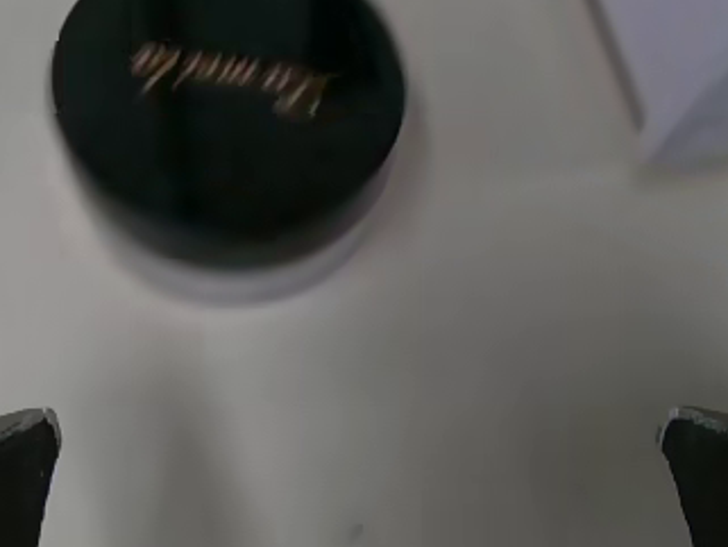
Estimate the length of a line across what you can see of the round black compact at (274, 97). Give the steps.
Physical size: about 5.2 cm
Endpoints: (80, 177), (393, 49)
Size in pixels = sqrt((393 - 80)^2 + (177 - 49)^2) = 338 px
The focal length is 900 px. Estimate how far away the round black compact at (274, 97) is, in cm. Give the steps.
Depth = focal length * physical size / size in pixels = 900 * 5.2 / 338 = 13.8 cm
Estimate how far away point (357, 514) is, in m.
0.14
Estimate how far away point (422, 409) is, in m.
0.15
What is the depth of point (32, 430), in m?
0.09
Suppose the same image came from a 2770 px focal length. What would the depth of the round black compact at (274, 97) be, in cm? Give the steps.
Depth = focal length * physical size / size in pixels = 2770 * 5.2 / 338 = 42.6 cm
